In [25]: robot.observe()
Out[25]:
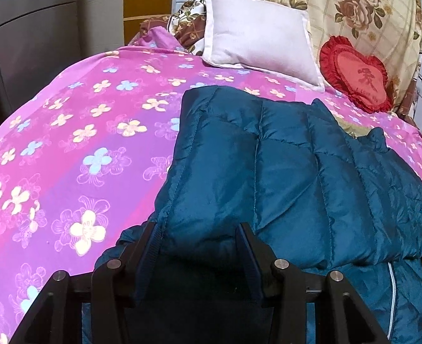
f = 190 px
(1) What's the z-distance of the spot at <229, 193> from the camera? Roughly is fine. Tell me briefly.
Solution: 130 mm or so.
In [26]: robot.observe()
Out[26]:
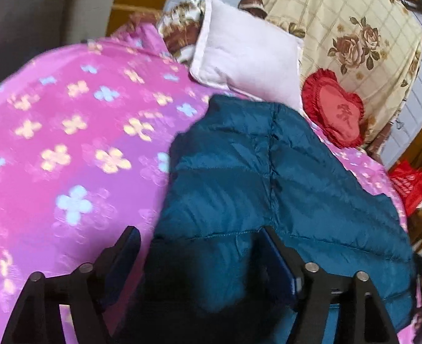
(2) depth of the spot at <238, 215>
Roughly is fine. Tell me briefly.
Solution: 122 mm.
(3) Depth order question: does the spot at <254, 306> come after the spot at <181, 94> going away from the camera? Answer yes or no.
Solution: No
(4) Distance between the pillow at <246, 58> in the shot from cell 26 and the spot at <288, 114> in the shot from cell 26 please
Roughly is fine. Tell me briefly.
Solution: 364 mm
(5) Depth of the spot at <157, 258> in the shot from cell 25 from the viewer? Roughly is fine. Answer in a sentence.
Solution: The camera is 106 mm from the spot at <157, 258> in the shot from cell 25.
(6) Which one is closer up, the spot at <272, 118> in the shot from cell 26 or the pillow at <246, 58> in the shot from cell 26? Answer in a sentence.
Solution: The spot at <272, 118> in the shot from cell 26 sits closer.
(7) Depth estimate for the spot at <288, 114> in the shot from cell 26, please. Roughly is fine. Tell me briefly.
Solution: Somewhere near 220 mm.
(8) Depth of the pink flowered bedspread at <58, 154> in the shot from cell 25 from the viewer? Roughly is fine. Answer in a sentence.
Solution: The camera is 193 mm from the pink flowered bedspread at <58, 154> in the shot from cell 25.
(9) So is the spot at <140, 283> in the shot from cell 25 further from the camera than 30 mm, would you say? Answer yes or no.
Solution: Yes
